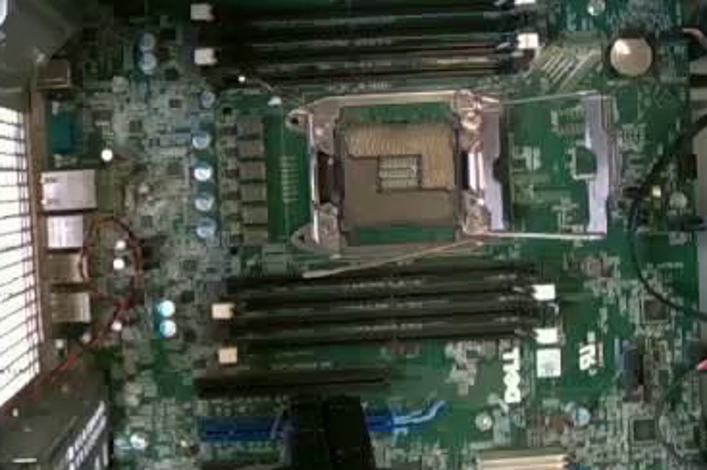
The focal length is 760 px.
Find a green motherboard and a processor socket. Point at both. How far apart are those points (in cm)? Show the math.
Green motherboard: at (576, 299), depth ≈ 35.9 cm
Processor socket: at (405, 172), depth ≈ 35.6 cm
Difference in the image plane ≈ 10.2 cm
Depth difference = 35.9 - 35.6 = 0.3 cm
Distance = √(difference in the image plane² + depth difference²) = √(10.2² + 0.3²) = 10.2 cm
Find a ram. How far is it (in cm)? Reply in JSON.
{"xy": [374, 58], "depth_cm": 35.6}
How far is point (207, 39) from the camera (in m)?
0.345
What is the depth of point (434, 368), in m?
0.360
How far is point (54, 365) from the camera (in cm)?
33.3
